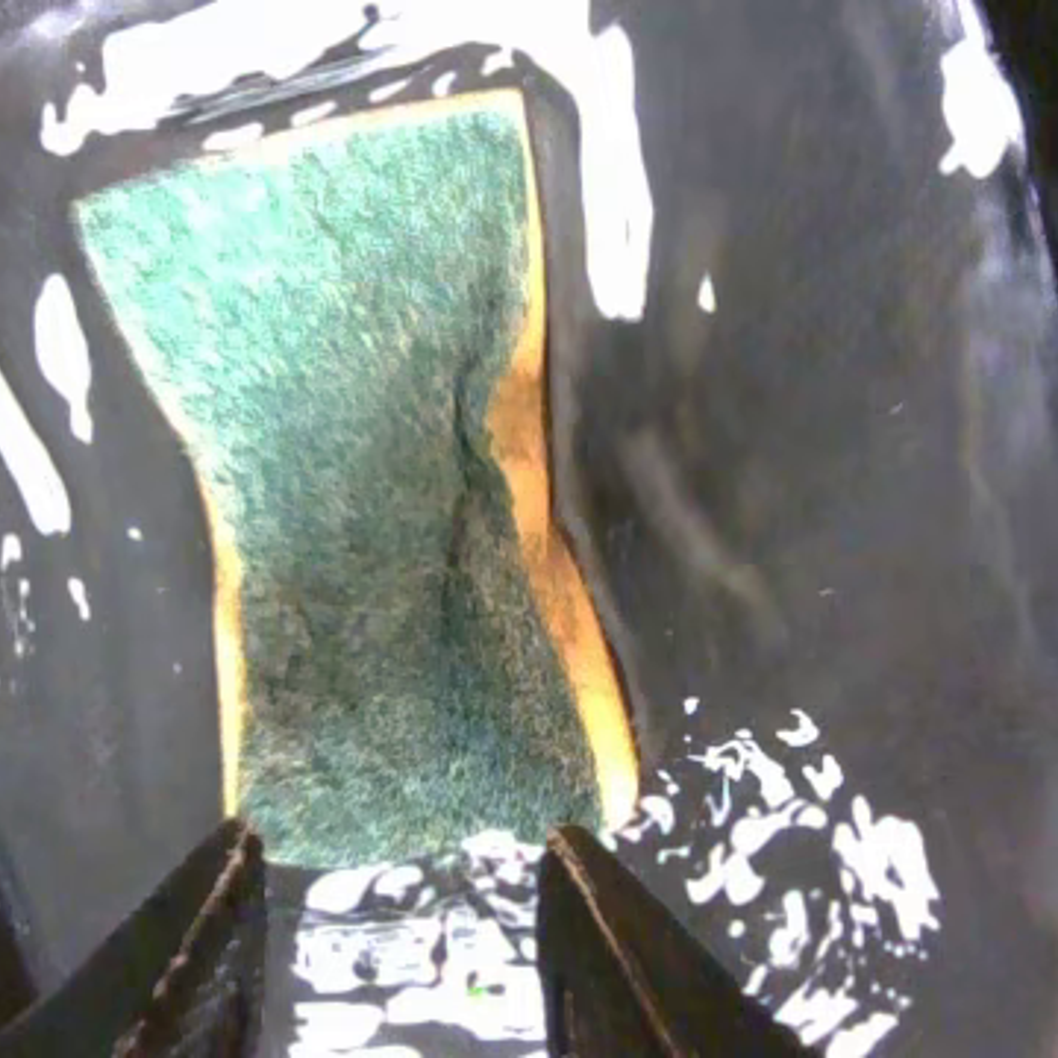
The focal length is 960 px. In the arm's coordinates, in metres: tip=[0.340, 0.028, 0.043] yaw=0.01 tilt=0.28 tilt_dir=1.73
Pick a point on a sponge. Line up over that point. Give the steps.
Sponge: at (318, 263)
Going straight down, the gripper lands at: (411, 713)
Offset right in the picture ≈ -0.013 m
Offset up in the picture ≈ 0.065 m
Picture right, in the arm's axes = (cos(yaw), sin(yaw)) = (cos(0.01), sin(0.01)) = (1.000, 0.010)
Picture up, in the arm's axes = (-sin(yaw), cos(yaw)) = (-0.010, 1.000)
Move = offset right × picture right + offset up × picture up = -0.013 × (1.000, 0.010) + 0.065 × (-0.010, 1.000) = (-0.014, 0.065) m
Target = tip + move = (0.340, 0.028) + (-0.014, 0.065) = (0.326, 0.093) m
Length of the move = √((-0.014)² + 0.065²) = 0.066 m
Already lined up (within 0.02 m)? 0.066 ≥ 0.02, so no
